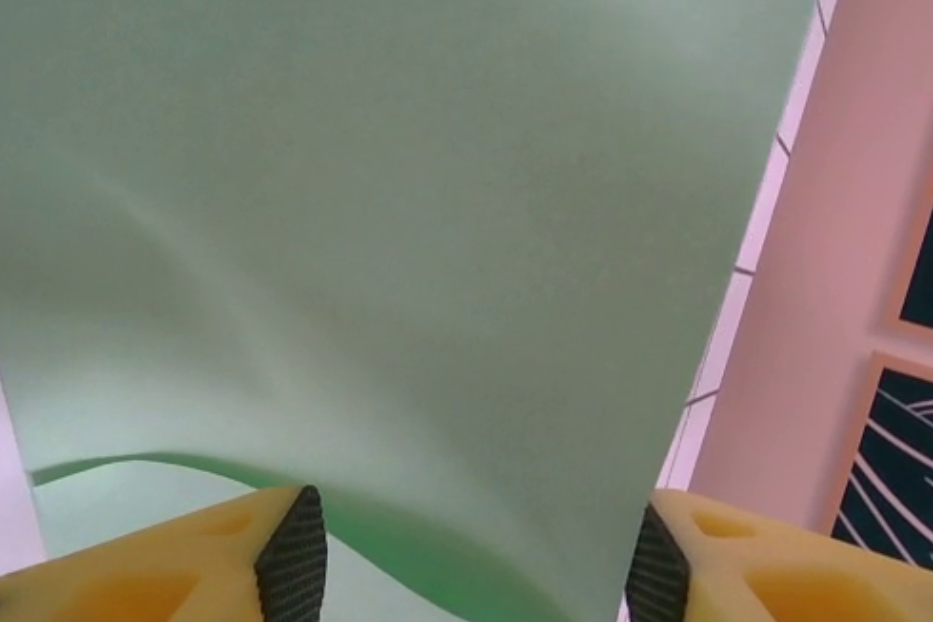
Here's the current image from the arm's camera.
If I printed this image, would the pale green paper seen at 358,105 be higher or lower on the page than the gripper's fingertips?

higher

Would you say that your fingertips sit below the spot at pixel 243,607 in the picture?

no

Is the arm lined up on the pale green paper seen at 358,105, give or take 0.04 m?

no

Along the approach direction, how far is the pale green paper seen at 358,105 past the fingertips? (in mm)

11 mm

